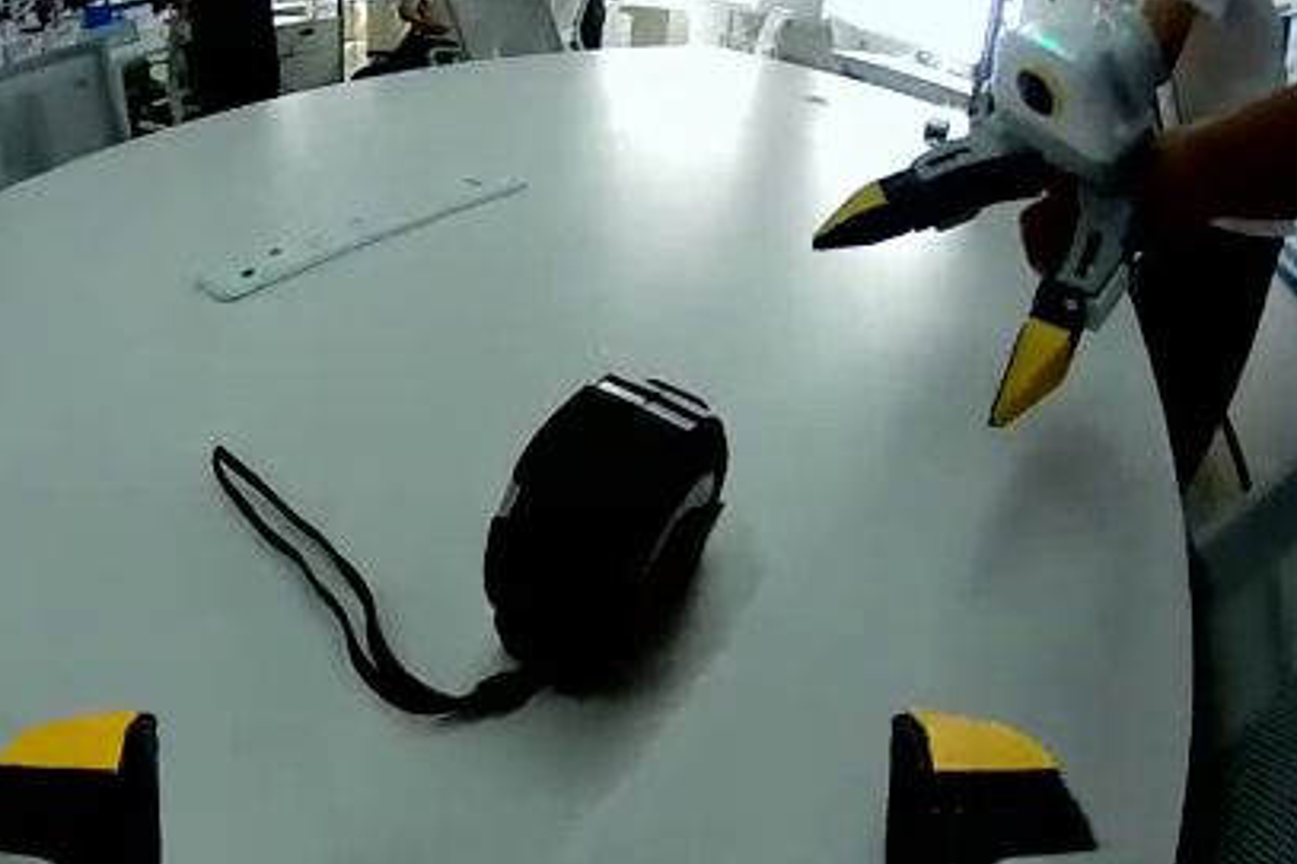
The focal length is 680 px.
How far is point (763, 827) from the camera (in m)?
0.166
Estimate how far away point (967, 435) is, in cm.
32.3
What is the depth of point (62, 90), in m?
1.055
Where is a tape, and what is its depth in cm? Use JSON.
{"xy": [610, 524], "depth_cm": 17.4}
